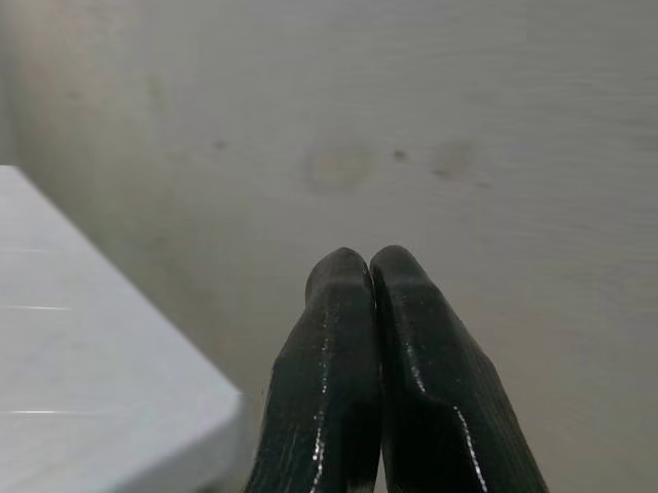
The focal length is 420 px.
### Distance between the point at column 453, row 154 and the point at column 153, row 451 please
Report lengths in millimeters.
approximately 234mm

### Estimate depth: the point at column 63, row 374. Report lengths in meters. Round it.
approximately 0.28m

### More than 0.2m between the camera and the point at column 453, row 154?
yes

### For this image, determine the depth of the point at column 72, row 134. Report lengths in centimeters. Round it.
approximately 91cm

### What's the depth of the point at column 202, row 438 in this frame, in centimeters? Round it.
approximately 23cm

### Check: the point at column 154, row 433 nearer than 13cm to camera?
no

